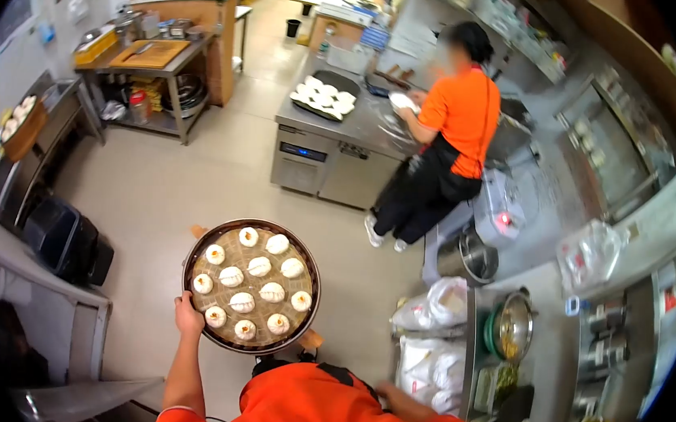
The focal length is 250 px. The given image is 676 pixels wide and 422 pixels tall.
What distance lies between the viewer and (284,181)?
5.286ft

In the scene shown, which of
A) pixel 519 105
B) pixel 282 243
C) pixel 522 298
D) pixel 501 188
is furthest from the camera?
pixel 519 105

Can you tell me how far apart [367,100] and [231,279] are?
117.7 cm

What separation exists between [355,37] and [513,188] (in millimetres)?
1440

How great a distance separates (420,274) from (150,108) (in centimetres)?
264.6

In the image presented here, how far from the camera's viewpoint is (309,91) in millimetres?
1232

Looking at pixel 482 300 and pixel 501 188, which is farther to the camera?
pixel 501 188

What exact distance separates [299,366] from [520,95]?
205.9 centimetres

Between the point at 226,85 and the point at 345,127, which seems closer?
the point at 345,127

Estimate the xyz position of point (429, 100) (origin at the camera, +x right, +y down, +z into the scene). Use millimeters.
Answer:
(384, -455, 912)

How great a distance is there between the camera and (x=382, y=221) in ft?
5.64

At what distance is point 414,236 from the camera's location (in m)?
1.76

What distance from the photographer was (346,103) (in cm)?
124.9

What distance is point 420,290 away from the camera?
1757 millimetres

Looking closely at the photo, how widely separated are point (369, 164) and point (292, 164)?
452mm

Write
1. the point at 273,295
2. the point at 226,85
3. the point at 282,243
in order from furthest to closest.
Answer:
the point at 226,85
the point at 282,243
the point at 273,295

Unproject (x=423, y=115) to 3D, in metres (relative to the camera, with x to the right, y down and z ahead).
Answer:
(0.365, -0.399, 0.954)

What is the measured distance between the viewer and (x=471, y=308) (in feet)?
3.19

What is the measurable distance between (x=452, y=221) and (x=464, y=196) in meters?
0.61

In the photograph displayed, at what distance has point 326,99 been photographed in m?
1.24

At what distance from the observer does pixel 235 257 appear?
29.59 inches

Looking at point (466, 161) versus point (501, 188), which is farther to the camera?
point (501, 188)

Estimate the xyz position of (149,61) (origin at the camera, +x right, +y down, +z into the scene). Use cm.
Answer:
(-125.6, -98.5, 106.7)
